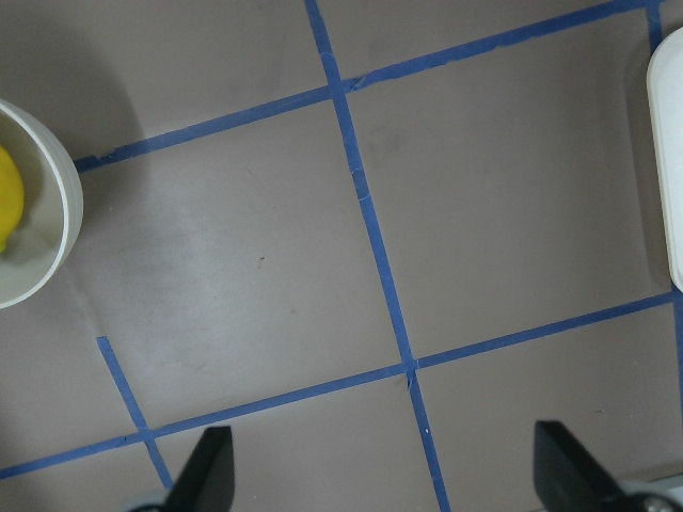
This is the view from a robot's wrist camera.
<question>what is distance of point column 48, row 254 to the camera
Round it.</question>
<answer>I'd say 40 centimetres.</answer>
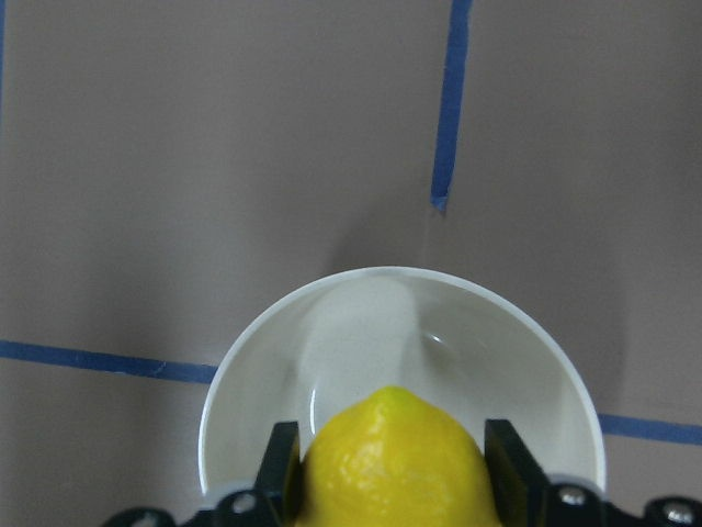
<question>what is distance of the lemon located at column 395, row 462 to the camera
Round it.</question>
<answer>I'd say 14 centimetres.</answer>
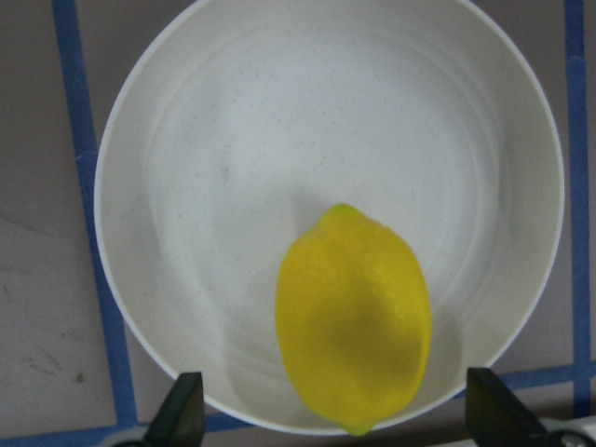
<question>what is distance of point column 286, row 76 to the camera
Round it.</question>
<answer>I'd say 19 centimetres.</answer>
